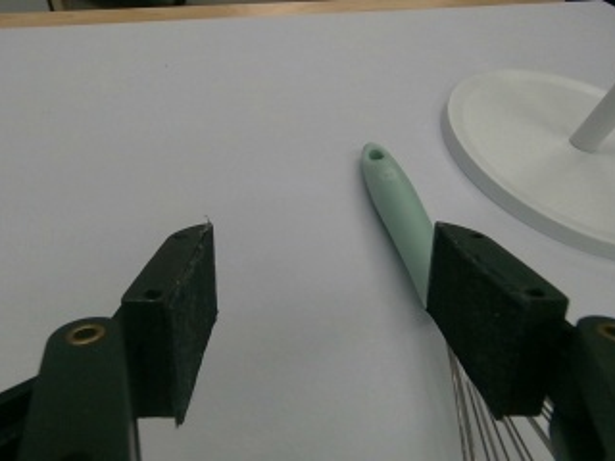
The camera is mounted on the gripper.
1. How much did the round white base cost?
The photo can't show what the round white base cost.
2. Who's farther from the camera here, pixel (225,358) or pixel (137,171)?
In terms of distance to the camera, between pixel (225,358) and pixel (137,171) the larger belongs to pixel (137,171).
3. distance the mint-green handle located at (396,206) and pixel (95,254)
The vector from the mint-green handle located at (396,206) to pixel (95,254) has a length of 165 millimeters.
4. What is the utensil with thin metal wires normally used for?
Whisking or beating food
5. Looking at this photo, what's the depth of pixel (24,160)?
Looking through the camera, pixel (24,160) is about 245 millimeters away.
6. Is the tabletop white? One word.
Yes
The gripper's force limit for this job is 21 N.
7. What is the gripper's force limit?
21 N
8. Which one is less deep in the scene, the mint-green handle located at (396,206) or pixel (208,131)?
In the depth comparison of the mint-green handle located at (396,206) and pixel (208,131), the closer one is the mint-green handle located at (396,206).
